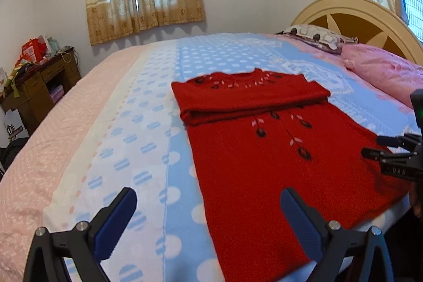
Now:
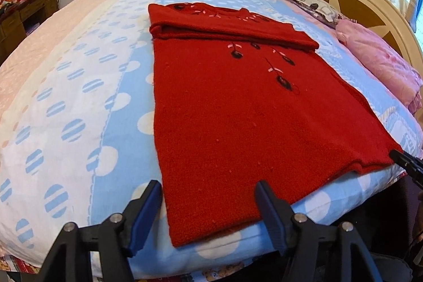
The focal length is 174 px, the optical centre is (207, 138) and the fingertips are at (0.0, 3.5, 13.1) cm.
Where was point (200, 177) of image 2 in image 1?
[246, 254]
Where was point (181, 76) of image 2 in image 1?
[219, 168]
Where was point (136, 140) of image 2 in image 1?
[193, 229]
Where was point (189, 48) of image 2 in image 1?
[220, 134]
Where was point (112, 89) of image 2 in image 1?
[162, 183]
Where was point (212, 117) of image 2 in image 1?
[250, 206]
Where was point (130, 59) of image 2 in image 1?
[169, 149]
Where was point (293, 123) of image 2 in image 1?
[315, 197]
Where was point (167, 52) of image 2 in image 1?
[201, 142]
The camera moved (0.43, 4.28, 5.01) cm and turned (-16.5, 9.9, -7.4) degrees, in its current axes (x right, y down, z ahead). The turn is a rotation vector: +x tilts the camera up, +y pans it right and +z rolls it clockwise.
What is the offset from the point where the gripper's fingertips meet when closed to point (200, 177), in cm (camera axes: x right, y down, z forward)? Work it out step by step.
In image 1: (246, 254)
Lens distortion: too large to triangulate
Depth ≈ 11.8 cm
Right of the camera = (x − centre x) × depth / focal length = (200 − 207) × 11.8 / 174 = -0.5 cm
Down from the camera = (y − centre y) × depth / focal length = (177 − 138) × 11.8 / 174 = 2.6 cm
From the fingertips = (right, down, depth) − fingertips = (-0.5, 2.6, 11.8) − (0.0, 3.5, 13.1) = (-0.5, -0.9, -1.3) cm
Between the fingers? maybe
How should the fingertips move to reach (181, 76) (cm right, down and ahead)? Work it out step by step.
In image 1: (219, 168)
Lens distortion: too large to triangulate
Depth ≈ 19.0 cm
Right of the camera ≈ -3.0 cm
Down from the camera ≈ -7.3 cm
From the fingertips = (right, down, depth) − fingertips = (-3.0, -7.3, 19.0) − (0.0, 3.5, 13.1) = (-3.0, -10.8, 5.9) cm
Between the fingers? no
